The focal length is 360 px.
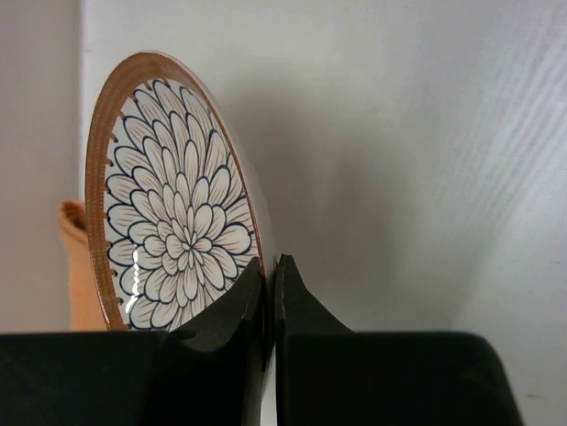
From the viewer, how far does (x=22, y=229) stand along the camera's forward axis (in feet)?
1.72

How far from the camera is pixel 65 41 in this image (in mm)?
451

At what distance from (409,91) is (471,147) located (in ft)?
0.12

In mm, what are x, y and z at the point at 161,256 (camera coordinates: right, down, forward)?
(-79, 28, 234)

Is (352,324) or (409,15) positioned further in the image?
(352,324)

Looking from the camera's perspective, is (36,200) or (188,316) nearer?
(188,316)

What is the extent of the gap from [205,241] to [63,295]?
21.57 inches

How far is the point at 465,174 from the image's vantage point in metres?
0.15

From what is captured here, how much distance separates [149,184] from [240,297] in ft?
0.52

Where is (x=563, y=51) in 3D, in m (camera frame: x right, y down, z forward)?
(0.093, -0.054, 0.119)

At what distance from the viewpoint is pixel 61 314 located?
24.92 inches

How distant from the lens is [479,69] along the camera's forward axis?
0.14 metres

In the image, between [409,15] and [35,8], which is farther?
[35,8]

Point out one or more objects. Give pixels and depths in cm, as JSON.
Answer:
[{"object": "bowl", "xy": [174, 214], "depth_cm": 22.1}]

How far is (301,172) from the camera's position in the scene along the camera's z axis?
21.5 cm

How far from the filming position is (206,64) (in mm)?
279

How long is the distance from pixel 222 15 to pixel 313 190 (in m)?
0.15

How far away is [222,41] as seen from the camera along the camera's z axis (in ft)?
0.86
